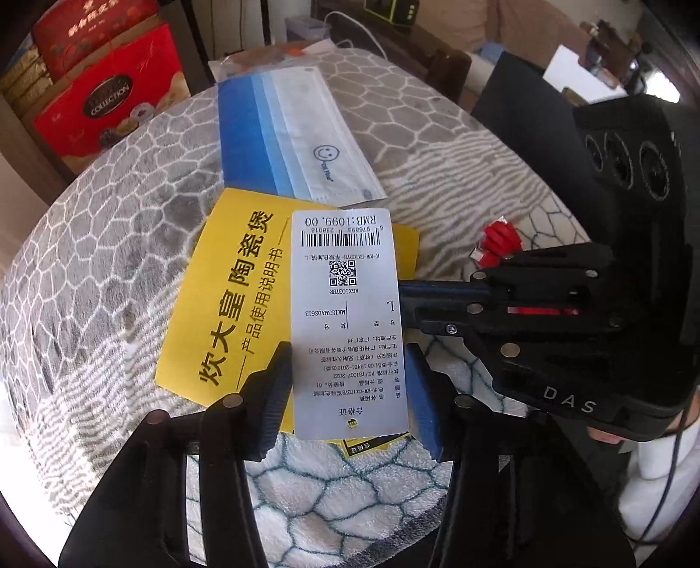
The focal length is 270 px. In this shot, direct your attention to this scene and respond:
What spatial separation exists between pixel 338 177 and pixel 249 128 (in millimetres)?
84

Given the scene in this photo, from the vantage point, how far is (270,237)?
13.9 cm

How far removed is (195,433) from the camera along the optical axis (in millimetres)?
65

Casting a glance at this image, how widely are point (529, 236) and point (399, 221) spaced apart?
0.10 metres

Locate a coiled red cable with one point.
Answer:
(499, 243)

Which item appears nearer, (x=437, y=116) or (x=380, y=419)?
(x=380, y=419)

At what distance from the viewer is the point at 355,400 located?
11.0 centimetres

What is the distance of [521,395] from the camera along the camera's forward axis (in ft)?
0.23

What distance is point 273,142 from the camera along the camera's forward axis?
16.8 cm

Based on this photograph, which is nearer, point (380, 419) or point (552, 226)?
point (380, 419)

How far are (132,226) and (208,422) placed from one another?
16.0 centimetres

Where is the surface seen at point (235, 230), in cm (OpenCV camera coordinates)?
(-6.2, -2.8, 13.9)

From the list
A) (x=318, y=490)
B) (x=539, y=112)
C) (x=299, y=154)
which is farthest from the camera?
(x=539, y=112)

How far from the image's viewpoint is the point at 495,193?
0.18 meters

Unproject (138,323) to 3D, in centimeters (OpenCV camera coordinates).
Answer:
(-12.5, 2.6, 12.4)

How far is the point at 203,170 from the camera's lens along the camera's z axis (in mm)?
164

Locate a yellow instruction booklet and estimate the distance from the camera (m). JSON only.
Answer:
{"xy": [228, 306], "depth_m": 0.128}

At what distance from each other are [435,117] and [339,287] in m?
0.19

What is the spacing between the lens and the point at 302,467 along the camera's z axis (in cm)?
10.7

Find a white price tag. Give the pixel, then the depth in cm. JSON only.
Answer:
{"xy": [346, 315], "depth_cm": 12.1}
